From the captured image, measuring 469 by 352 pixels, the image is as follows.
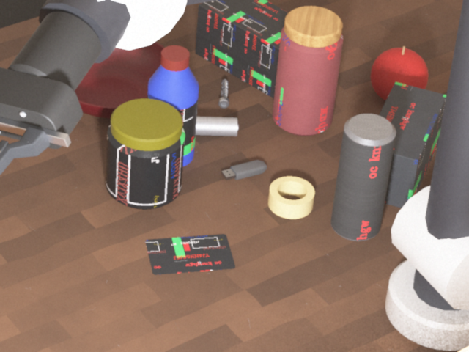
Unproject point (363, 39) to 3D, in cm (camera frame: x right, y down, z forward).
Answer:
(15.9, -16.7, 209.0)

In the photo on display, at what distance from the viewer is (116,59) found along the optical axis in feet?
6.544

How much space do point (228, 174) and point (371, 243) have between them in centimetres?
17.9

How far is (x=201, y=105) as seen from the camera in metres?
1.961

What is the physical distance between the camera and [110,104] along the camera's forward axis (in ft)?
6.372

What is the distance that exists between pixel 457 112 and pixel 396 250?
0.291m

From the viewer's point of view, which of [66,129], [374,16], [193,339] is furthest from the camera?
[374,16]

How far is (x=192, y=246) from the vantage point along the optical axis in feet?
5.793

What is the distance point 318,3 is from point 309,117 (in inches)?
11.30

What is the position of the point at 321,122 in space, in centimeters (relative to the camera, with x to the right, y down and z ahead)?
(9.8, -6.0, 191.7)

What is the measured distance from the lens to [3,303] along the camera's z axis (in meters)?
1.679

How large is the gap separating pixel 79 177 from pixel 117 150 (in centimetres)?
9.4

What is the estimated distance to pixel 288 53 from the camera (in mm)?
1865

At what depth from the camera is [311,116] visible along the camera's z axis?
6.251 feet

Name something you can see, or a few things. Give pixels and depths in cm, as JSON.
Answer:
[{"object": "plug", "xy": [245, 170], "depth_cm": 185.6}, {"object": "jar", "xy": [308, 70], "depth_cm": 186.5}]

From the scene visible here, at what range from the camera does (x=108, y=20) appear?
134.6 centimetres

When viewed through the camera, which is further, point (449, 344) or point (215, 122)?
point (215, 122)

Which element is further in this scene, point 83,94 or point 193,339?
point 83,94
